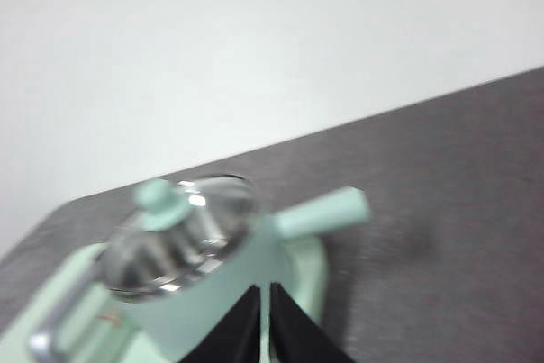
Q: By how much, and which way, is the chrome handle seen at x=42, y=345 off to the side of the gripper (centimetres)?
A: 18.5 cm to the left
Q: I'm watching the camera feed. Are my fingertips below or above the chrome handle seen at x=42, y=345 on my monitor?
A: above
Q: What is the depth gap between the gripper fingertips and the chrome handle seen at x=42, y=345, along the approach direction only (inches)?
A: 6.8 in
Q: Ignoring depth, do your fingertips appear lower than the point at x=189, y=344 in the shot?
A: no
